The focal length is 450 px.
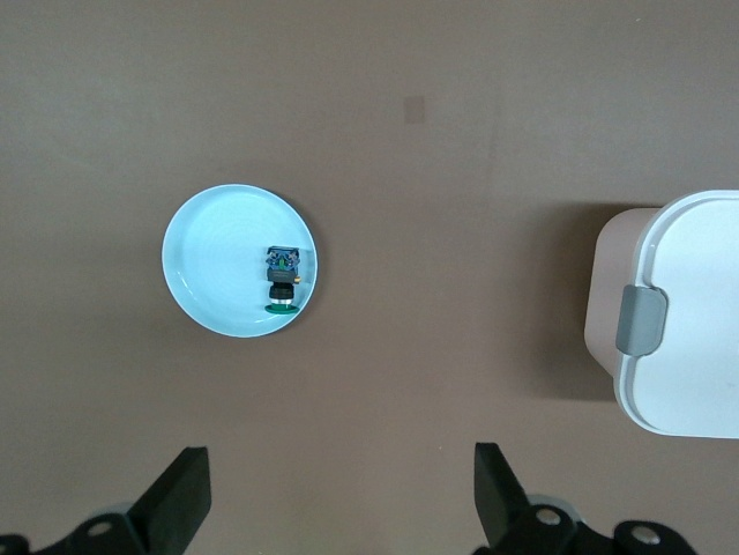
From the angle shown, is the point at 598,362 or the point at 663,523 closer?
the point at 598,362

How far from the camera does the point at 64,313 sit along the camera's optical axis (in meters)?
0.565

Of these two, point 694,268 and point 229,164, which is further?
point 229,164

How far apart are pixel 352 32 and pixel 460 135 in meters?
0.166

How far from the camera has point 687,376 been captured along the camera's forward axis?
1.375 feet

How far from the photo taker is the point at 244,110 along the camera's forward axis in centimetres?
51.3

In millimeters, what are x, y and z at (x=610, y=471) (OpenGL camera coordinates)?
(328, -261, -614)

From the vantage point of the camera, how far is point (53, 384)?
586mm

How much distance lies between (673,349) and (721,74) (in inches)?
13.06

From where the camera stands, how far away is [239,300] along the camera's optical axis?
55.9 cm

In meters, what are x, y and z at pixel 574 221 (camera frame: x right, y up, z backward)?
(0.244, 0.074, -0.540)

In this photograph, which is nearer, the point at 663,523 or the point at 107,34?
the point at 107,34

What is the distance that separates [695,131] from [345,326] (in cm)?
47.5

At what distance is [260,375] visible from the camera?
1.913 feet

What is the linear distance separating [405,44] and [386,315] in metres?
0.315

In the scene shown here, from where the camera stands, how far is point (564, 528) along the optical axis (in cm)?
9.9

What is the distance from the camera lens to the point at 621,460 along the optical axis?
0.610 meters

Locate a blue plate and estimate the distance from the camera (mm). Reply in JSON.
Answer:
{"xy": [207, 278], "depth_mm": 552}
